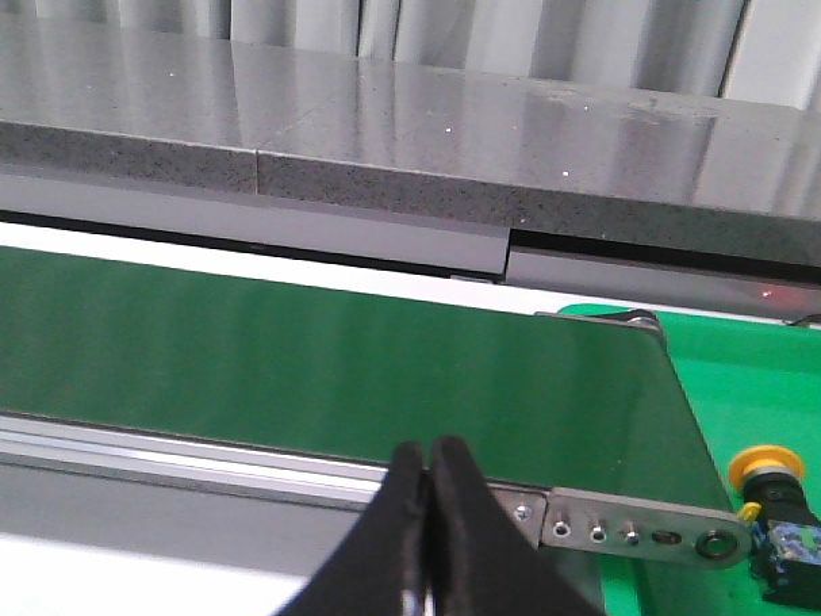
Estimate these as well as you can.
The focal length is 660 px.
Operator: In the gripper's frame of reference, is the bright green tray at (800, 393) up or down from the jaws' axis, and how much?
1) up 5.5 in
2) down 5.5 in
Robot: 2) down 5.5 in
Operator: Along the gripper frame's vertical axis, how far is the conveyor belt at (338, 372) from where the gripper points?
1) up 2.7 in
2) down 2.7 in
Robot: 2) down 2.7 in
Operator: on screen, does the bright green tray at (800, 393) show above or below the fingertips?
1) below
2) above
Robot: 2) above
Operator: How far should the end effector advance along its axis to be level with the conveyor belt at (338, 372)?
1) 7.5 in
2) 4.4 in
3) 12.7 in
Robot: 1) 7.5 in
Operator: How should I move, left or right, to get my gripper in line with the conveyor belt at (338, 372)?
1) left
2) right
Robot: 1) left
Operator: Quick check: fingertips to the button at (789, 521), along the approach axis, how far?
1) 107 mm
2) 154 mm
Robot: 2) 154 mm
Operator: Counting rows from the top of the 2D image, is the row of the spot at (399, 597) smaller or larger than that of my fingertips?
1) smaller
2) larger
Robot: 2) larger
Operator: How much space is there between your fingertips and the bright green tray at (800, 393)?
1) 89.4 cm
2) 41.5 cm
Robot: 2) 41.5 cm
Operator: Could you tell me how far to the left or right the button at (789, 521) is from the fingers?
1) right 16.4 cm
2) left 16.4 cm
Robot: 1) right 16.4 cm
